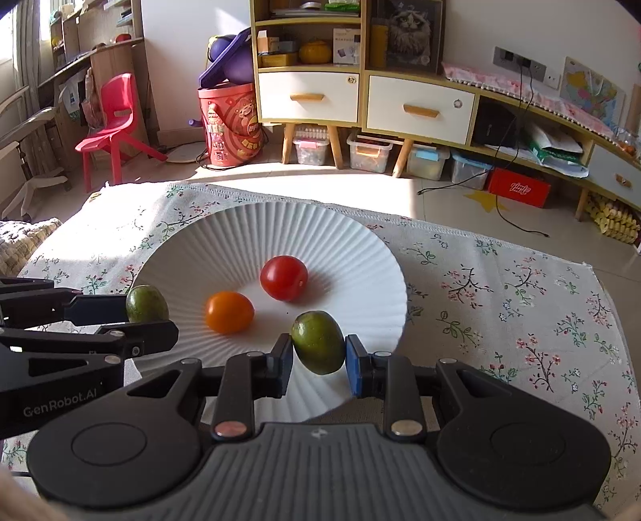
> How wide is the orange fruit where the fingers would close on it? Answer in m. Format: JSON
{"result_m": 0.038}
> Edge to edge, how wide is the red tomato? Answer in m. Format: JSON
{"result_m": 0.037}
> Check which of the red chair and the red tomato is farther from the camera. Format: JSON
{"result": "red chair"}
> The white ribbed plate is how far from the camera? Answer in m. Format: JSON
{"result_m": 0.251}
> How far from the camera would you say the orange fruit is? Answer in m. Format: JSON
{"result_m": 0.207}
